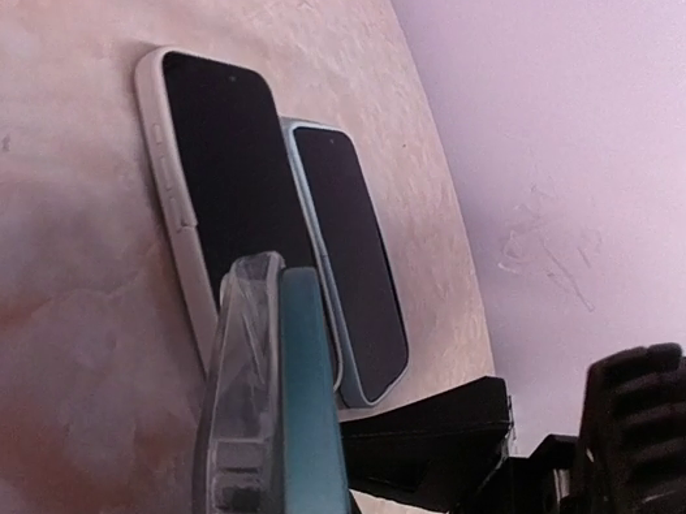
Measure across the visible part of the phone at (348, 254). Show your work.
Real size: about 15.1 cm
Edge pixels: (321, 125), (380, 400)
Apparent size = sqrt((380 - 321)^2 + (400 - 125)^2) = 281 px
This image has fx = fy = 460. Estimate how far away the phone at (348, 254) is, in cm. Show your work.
Depth = focal length * real size / apparent size = 460 * 15.1 / 281 = 24.7 cm
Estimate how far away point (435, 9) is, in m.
0.60
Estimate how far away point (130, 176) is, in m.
0.14
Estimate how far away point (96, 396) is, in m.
0.12
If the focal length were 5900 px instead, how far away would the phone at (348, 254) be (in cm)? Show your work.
Depth = focal length * real size / apparent size = 5900 * 15.1 / 281 = 317.0 cm
